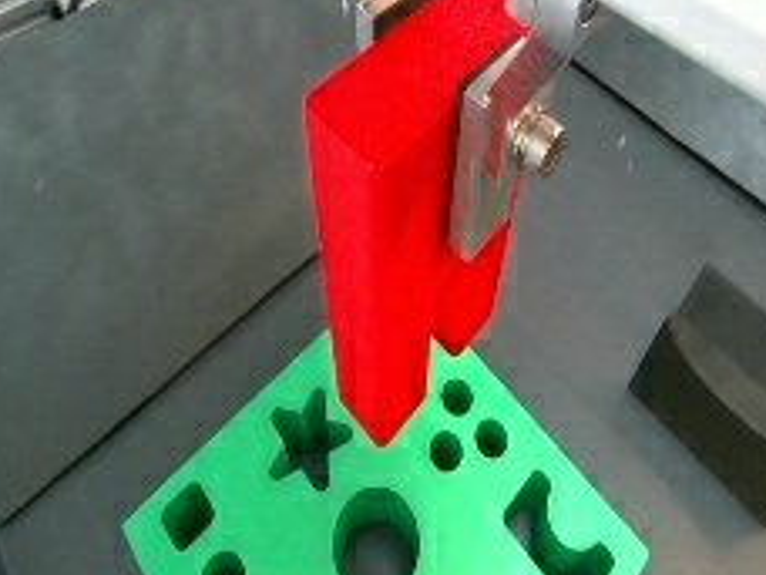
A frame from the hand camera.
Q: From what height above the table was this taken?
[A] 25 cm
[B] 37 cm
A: B
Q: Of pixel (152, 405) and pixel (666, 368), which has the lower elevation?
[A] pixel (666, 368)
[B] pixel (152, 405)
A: B
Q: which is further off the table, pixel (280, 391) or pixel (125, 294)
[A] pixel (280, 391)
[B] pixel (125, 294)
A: A
